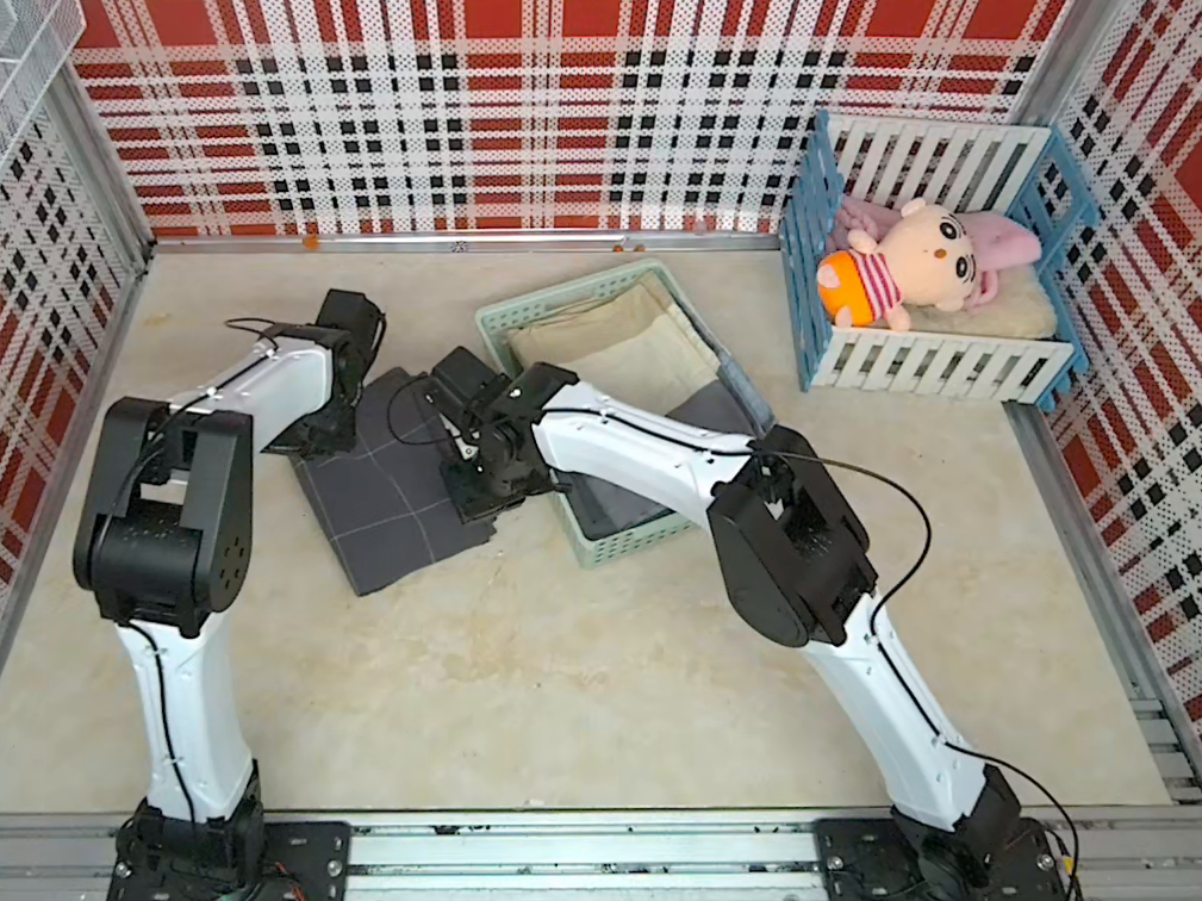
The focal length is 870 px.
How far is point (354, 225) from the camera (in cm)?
128.3
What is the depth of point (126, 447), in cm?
55.0
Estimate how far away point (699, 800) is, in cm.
78.2
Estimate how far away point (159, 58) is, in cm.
105.3
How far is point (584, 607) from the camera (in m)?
0.901
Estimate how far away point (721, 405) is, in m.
0.976
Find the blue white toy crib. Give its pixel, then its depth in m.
(1032, 169), 1.114 m
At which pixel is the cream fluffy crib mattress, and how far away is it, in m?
(1020, 304), 1.049 m
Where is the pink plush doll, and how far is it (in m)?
(895, 260), 0.986 m
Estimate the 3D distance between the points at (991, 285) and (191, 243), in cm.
109.0
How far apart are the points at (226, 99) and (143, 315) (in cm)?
31.0
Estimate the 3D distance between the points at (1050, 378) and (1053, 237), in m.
0.171
